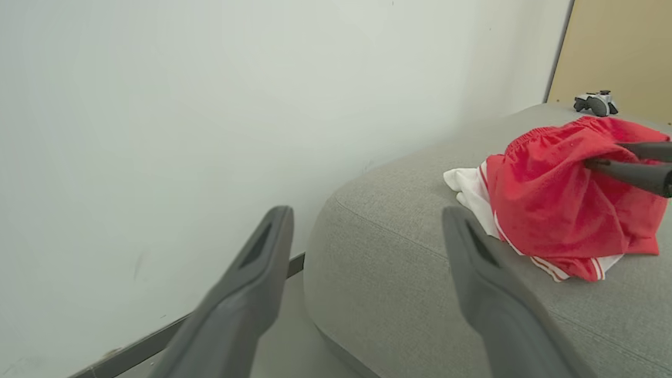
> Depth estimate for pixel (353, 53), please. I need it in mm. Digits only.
821
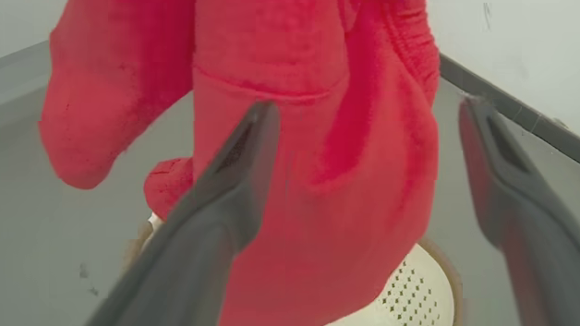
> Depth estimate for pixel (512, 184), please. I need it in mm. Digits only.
81
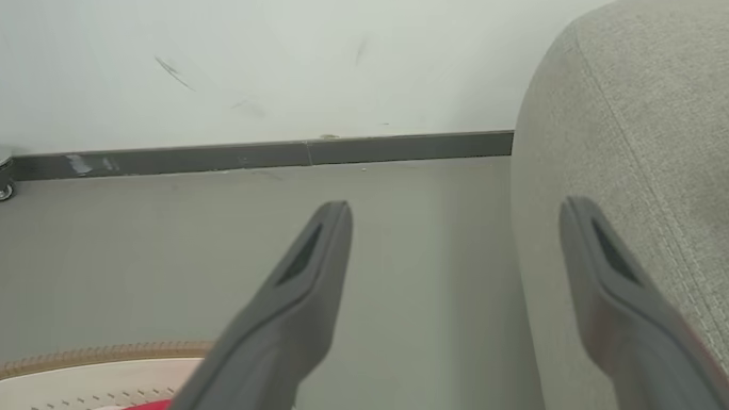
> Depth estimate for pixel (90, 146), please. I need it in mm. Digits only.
876
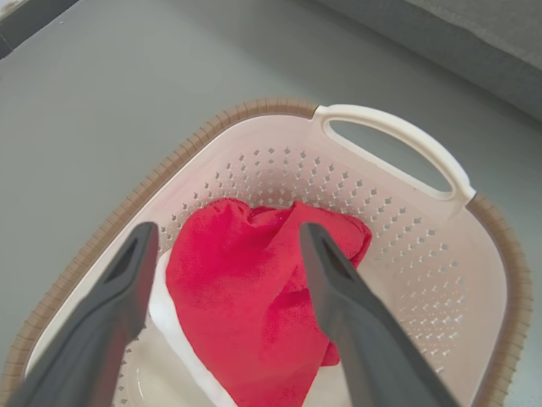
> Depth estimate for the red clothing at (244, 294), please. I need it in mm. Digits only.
269
